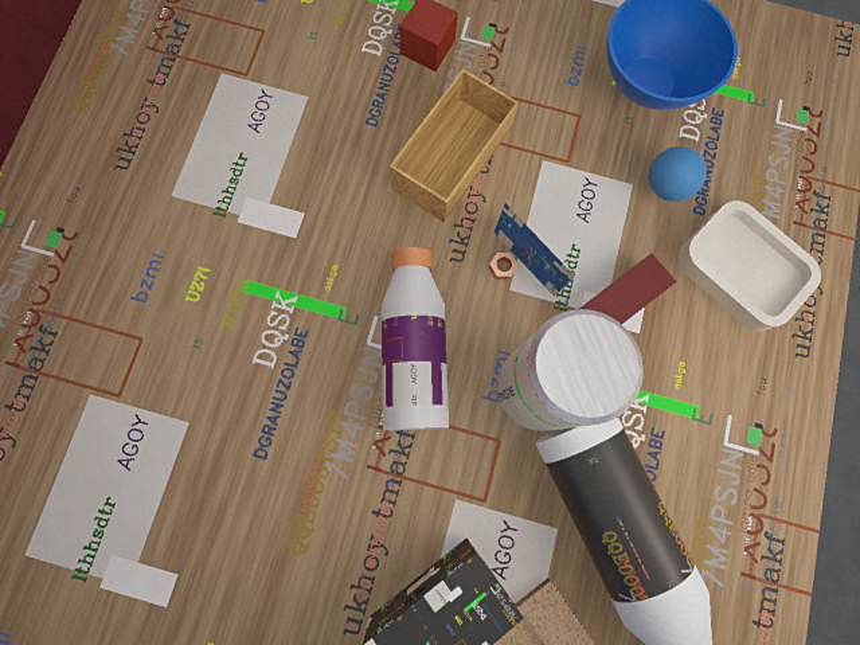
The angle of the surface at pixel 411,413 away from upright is 83°.
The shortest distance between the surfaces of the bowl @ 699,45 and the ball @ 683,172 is 2.9 centimeters.
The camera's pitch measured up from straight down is 12°.
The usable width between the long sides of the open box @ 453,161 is 4.8 centimeters.
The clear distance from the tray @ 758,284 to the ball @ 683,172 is 2.2 centimeters.
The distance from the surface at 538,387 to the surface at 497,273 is 14.9 centimeters.
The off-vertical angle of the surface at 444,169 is 90°.
